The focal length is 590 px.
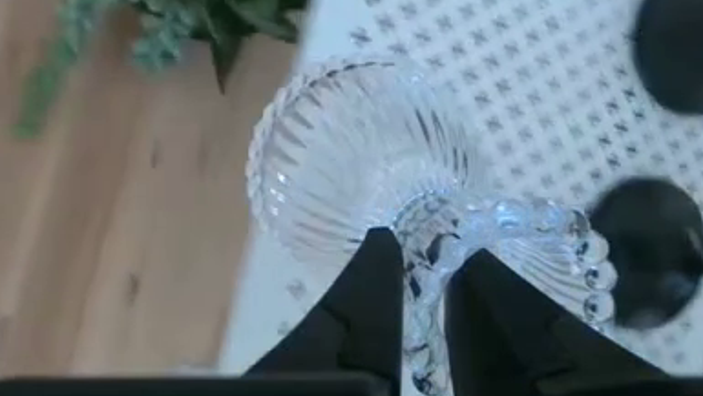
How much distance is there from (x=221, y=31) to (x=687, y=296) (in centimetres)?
24.1

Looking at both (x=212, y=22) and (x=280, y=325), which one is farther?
(x=212, y=22)

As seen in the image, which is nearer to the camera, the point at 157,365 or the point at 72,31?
the point at 72,31

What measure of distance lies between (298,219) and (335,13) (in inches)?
3.79

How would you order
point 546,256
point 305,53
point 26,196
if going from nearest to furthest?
point 546,256 → point 305,53 → point 26,196

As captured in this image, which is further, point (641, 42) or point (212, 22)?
point (212, 22)

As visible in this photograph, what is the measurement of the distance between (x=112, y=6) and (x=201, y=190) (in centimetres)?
11.6

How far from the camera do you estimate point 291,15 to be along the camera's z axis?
0.829 feet

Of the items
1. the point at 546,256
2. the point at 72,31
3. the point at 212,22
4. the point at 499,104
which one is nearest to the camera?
the point at 546,256

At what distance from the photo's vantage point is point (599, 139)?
0.259 meters

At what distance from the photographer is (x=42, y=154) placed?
1.079 ft

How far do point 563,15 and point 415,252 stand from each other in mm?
184

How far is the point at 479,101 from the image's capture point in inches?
9.35

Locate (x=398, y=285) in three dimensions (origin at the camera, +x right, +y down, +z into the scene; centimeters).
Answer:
(0.7, 1.2, 8.3)

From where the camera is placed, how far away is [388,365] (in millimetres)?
62

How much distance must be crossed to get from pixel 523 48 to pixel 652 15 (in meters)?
0.065

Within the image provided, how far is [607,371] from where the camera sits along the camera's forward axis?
0.061 metres

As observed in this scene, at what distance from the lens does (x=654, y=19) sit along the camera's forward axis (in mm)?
252

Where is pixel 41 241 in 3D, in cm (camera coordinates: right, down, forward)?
(-17.1, 2.4, 33.4)

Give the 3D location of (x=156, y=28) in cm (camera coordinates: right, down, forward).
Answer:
(-9.2, -8.1, 28.0)

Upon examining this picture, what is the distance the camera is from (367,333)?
0.227 feet

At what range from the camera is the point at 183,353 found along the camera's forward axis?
1.198ft

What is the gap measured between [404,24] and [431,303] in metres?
0.152
